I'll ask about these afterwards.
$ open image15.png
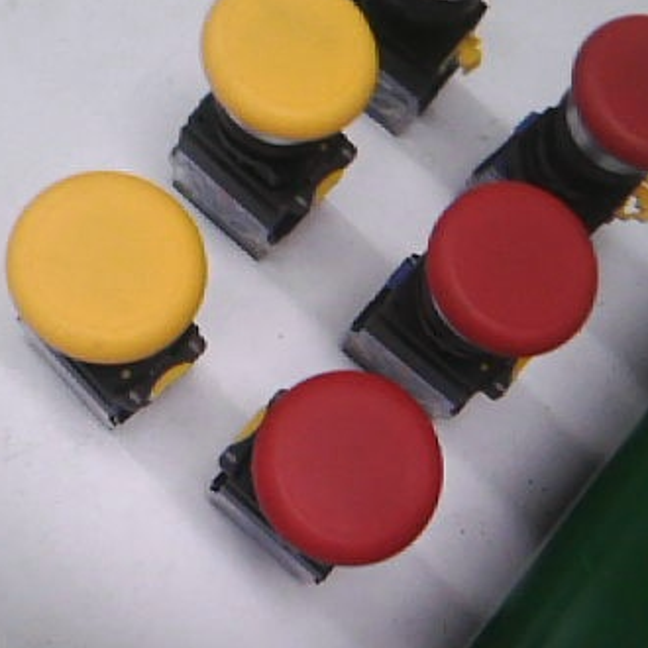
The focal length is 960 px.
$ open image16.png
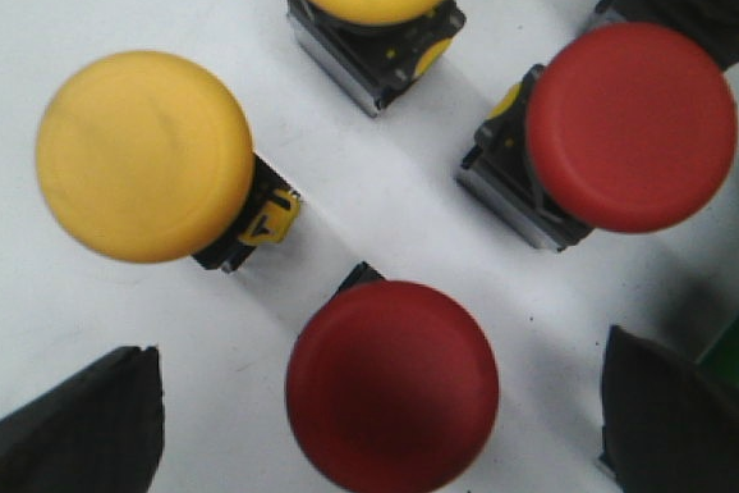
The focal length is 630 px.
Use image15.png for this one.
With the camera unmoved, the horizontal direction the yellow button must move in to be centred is right.
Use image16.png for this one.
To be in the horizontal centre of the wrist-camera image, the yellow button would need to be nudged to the right.
